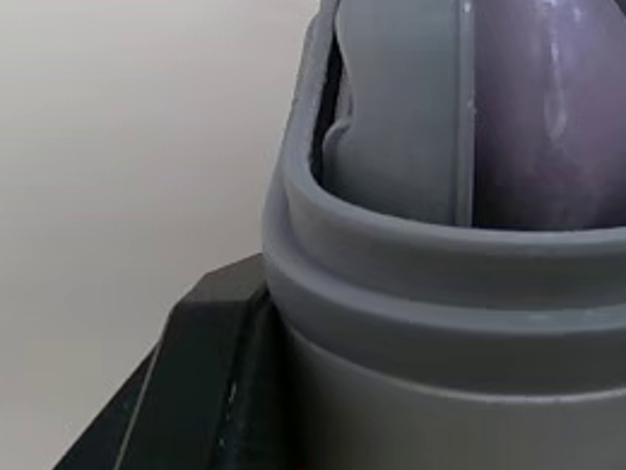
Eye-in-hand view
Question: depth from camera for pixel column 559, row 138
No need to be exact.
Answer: ~0.08 metres

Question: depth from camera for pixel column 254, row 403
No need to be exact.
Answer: ~0.07 metres

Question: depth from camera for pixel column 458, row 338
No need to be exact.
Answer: ~0.07 metres

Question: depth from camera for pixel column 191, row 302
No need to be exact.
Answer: ~0.08 metres

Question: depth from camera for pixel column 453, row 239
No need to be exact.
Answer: ~0.07 metres

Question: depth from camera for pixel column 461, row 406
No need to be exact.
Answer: ~0.07 metres

